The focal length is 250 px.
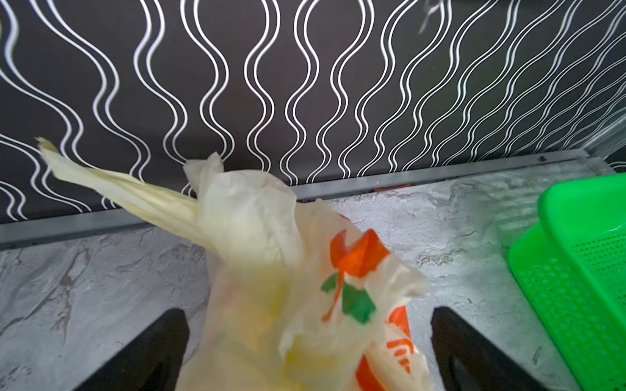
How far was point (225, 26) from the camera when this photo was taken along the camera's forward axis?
18.4 cm

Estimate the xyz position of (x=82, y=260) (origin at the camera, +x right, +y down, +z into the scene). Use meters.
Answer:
(-0.224, 0.058, 0.250)

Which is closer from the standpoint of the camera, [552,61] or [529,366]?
[529,366]

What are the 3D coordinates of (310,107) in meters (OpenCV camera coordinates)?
(-0.003, -0.089, 0.267)

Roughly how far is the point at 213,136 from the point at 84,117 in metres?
0.104

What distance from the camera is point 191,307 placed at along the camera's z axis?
0.809ft

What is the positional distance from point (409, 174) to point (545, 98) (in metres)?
0.221

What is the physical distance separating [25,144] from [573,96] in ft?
2.238

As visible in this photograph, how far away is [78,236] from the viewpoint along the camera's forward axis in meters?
0.266

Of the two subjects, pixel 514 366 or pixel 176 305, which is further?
pixel 176 305

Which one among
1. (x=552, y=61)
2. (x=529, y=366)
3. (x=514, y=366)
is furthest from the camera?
(x=552, y=61)

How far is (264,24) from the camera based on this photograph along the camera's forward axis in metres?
0.190

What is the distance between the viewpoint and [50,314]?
22.6 centimetres

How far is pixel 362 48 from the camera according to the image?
0.749 feet

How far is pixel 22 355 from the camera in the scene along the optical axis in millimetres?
210

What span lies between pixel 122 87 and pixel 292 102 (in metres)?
0.144

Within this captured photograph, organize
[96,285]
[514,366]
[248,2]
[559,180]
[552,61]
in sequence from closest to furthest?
1. [514,366]
2. [248,2]
3. [96,285]
4. [552,61]
5. [559,180]

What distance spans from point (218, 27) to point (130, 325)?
24.8 centimetres

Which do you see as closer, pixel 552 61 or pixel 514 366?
pixel 514 366

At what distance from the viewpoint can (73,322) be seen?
22.6 centimetres

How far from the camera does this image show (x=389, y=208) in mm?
347

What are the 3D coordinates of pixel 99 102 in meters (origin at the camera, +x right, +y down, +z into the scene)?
(-0.175, -0.072, 0.204)

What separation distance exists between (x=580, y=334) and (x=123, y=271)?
1.463ft
